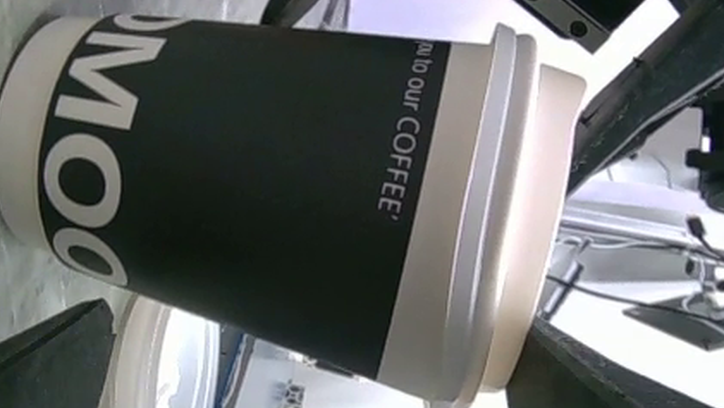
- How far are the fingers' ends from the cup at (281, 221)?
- About 1.2in from the cup at (281, 221).
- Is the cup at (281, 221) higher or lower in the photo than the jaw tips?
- The cup at (281, 221) is higher in the photo.
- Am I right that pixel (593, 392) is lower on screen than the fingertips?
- Yes.
